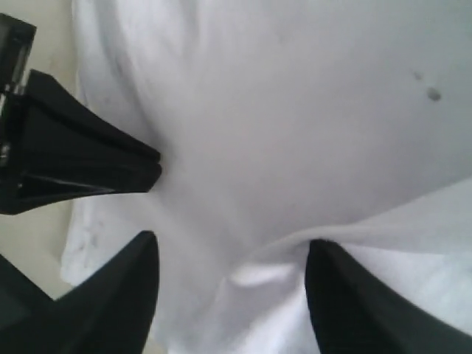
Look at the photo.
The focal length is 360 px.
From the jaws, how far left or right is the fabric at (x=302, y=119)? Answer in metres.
0.030 m to the right
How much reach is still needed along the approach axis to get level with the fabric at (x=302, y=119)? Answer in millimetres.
52 mm
